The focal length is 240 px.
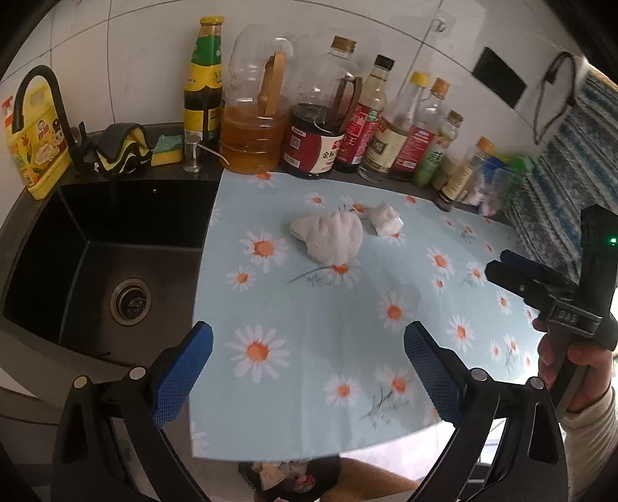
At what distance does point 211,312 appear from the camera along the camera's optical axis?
24.6cm

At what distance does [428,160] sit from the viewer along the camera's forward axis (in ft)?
1.476

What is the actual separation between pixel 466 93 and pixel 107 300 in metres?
0.902

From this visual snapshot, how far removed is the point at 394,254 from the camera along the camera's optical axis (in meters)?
0.366

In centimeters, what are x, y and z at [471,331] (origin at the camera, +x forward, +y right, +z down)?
(31.8, 26.7, 12.1)

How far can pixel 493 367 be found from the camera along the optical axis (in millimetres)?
288

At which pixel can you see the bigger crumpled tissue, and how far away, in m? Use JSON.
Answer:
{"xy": [332, 238], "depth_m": 0.285}

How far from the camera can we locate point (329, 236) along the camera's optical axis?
28.6cm

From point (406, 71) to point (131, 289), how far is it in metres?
0.716

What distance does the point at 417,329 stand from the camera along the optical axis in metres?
0.098

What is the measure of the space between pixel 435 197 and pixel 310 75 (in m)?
0.377

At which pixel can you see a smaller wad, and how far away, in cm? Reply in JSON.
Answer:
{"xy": [386, 219], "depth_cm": 35.7}

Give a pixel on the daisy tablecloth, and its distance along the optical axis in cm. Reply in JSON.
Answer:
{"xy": [348, 309], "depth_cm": 29.2}

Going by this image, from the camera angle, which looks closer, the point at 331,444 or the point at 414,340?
the point at 414,340

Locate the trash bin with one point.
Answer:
(294, 473)

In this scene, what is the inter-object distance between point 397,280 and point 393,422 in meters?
0.201

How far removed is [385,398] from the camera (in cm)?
23.6

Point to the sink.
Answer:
(100,267)

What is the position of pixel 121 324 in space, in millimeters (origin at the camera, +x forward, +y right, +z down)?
(358, -384, 135)

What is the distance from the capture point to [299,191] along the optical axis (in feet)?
1.288

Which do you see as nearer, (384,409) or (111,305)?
(384,409)

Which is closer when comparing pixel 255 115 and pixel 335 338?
pixel 335 338
